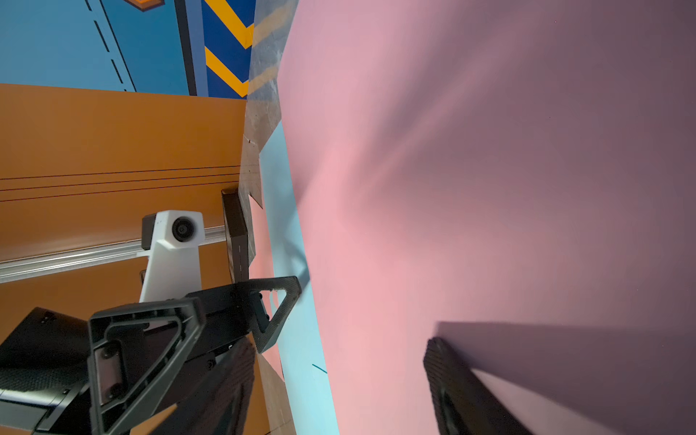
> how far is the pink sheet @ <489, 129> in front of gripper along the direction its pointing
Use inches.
0.4 inches.
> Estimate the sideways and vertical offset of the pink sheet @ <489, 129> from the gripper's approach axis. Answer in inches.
1.6 inches right, 3.0 inches up.
